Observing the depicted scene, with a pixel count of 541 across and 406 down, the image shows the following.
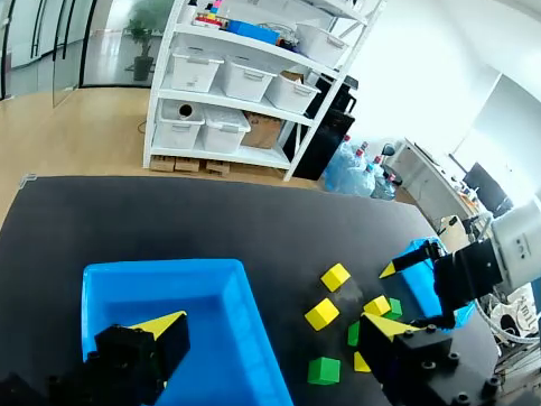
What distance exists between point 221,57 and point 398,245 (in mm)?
1393

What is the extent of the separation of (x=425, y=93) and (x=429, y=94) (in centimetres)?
8.5

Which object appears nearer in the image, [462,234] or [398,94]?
[462,234]

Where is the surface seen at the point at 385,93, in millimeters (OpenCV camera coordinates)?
(1240, -1231, 2167)

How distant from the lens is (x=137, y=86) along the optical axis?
7.538 ft

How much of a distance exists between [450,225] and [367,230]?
5.302 feet

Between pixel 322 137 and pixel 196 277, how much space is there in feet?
5.86

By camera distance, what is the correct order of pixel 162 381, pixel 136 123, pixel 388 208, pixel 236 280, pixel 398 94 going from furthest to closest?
pixel 398 94 > pixel 136 123 > pixel 388 208 > pixel 236 280 > pixel 162 381

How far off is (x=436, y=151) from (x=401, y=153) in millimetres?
642

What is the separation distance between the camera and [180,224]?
0.34 m

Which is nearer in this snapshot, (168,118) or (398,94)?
(168,118)

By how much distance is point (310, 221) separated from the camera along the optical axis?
1.538ft

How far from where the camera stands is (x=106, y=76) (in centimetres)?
203.4

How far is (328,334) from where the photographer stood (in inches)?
11.52

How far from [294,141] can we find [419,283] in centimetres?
165.4

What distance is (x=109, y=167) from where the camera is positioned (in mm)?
1300

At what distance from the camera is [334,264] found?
406mm

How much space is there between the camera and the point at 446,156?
2.77m

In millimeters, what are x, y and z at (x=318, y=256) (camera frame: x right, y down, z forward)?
(85, 93, 404)

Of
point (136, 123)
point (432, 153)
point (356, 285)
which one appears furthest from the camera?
point (432, 153)

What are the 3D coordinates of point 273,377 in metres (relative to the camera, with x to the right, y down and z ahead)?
(0.003, 0.156, 0.171)

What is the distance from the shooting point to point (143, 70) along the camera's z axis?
218.0cm
